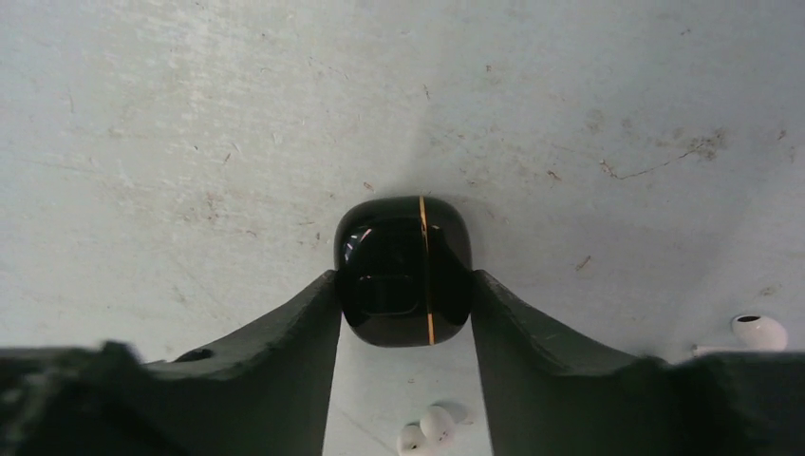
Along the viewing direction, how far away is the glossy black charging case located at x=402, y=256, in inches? 5.0 in
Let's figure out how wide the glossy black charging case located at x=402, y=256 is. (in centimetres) 4.4 cm
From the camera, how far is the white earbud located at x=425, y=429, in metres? 0.168 m
